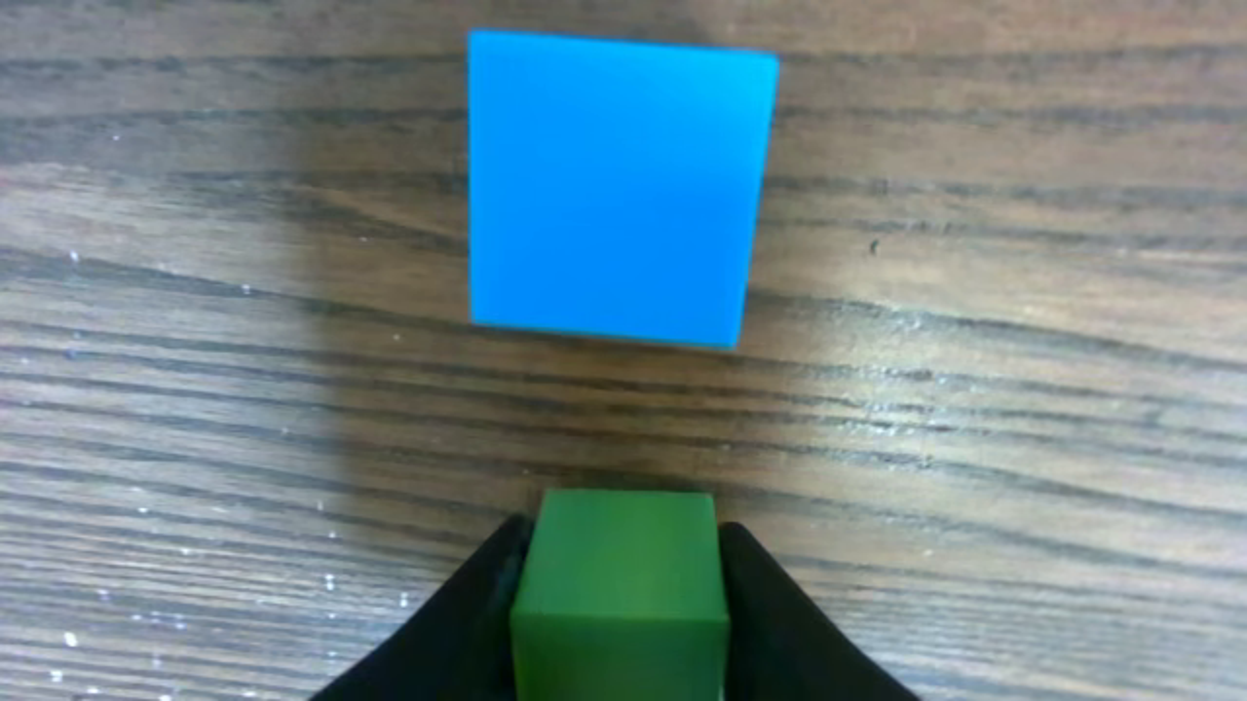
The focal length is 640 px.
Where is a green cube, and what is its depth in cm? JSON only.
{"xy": [622, 565], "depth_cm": 8.0}
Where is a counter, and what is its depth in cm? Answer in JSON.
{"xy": [1014, 390], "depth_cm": 8.9}
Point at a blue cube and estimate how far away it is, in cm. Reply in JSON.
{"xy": [622, 185], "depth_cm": 5.5}
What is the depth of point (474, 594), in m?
0.069
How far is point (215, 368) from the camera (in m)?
0.095
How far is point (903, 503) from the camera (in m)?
0.096
